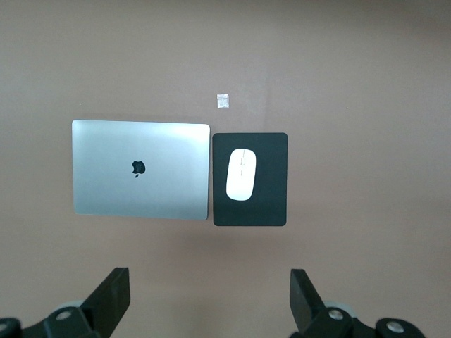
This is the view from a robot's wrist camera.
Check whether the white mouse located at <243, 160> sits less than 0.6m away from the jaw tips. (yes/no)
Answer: Yes
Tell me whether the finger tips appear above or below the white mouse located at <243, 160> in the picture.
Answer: Below
